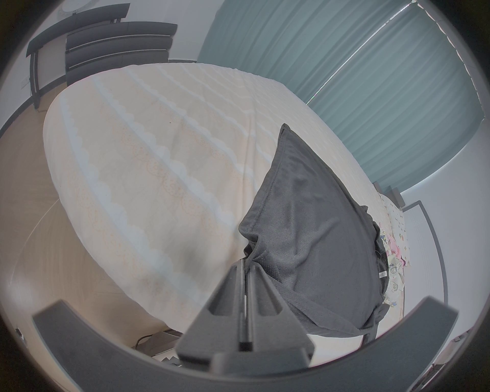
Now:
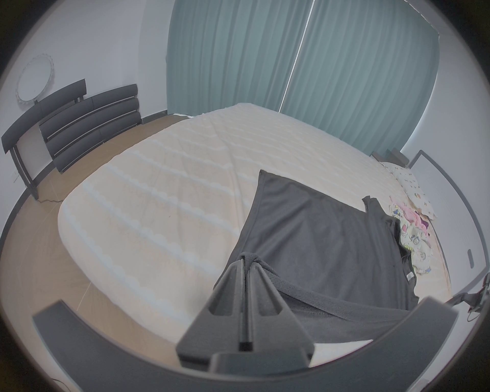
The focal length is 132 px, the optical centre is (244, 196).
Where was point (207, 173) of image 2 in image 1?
[226, 108]
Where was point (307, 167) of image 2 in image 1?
[321, 154]
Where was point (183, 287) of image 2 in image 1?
[152, 198]
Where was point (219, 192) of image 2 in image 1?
[233, 126]
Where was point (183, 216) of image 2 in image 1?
[185, 128]
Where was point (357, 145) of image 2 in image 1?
[364, 168]
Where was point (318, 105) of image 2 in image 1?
[345, 115]
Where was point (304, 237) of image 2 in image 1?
[307, 206]
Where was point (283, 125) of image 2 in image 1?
[307, 114]
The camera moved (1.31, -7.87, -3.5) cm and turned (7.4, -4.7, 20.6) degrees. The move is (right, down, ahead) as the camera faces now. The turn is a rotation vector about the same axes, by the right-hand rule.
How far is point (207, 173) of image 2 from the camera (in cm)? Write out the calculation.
Match in image 1: (226, 108)
Lens distortion: too large to triangulate
Depth ≈ 31.3 cm
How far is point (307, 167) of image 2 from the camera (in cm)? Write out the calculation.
Match in image 1: (321, 154)
Lens distortion: too large to triangulate
Depth ≈ 44.1 cm
